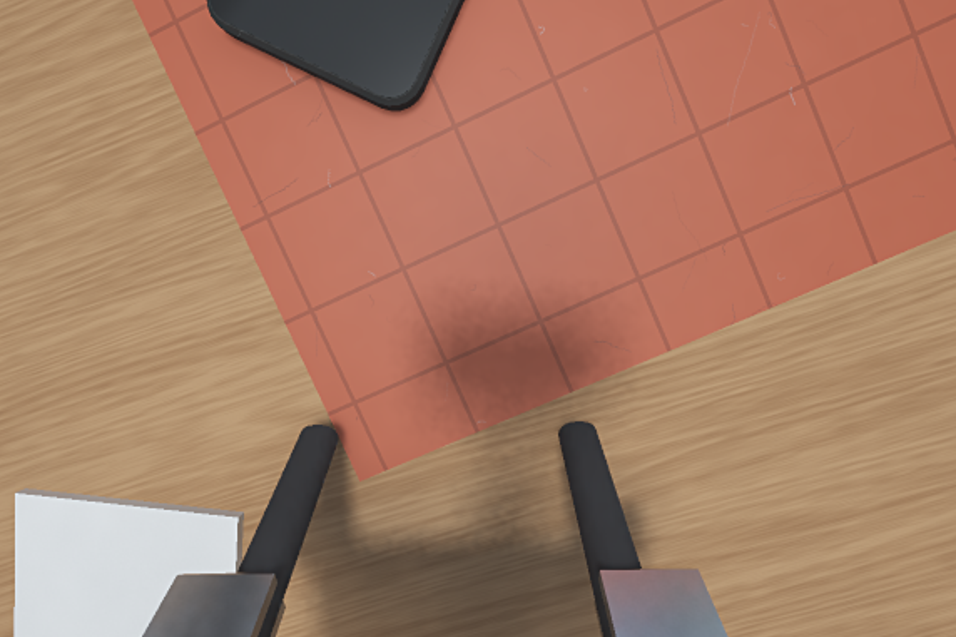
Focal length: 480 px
Please report the distance between the fingertips and the tile. Report lengths in inches. Number only.
Answer:
5.5
Along the approach direction, how far is point 385,330 past the fingertips (inches)? Number only.
Answer:
0.7
What is the projected distance from the fingertips to point 824,141 along the approach direction (inches)? Number only.
Answer:
1.4
Is point 385,330 left or right of the gripper, and by how much (inches)? Number only. Use signs: + is right.
Answer:
-0.8
For the hand to aim right at point 824,141, up or down according to its camera?
Answer:
up
Does aligning the hand with point 824,141 involve moving right?
Answer:
Yes.
